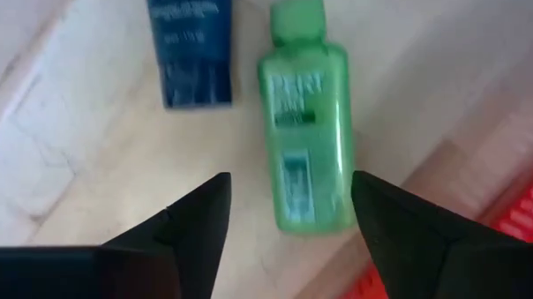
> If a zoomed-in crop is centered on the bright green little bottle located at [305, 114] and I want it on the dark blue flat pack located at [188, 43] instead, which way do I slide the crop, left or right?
left
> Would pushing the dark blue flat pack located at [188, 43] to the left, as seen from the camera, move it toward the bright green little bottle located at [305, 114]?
no
